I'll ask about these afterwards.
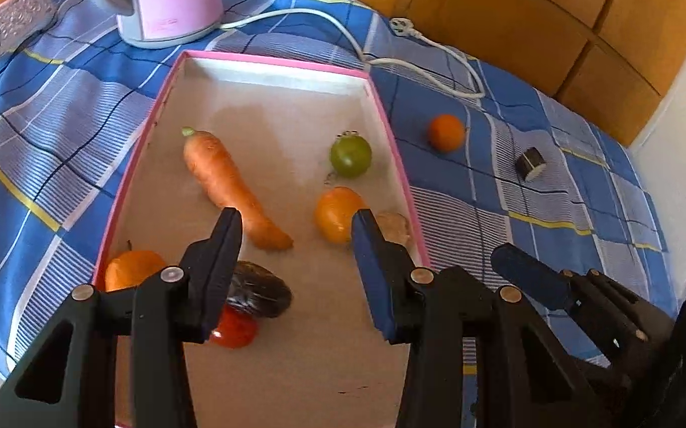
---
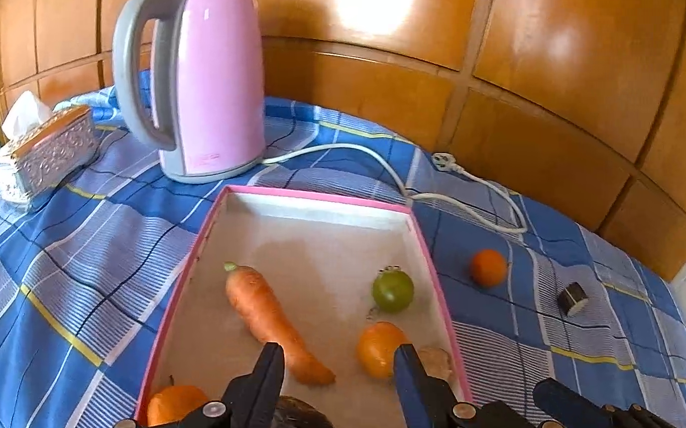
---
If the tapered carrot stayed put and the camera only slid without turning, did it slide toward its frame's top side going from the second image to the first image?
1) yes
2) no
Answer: 2
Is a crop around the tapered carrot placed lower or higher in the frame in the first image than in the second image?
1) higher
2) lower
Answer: 1
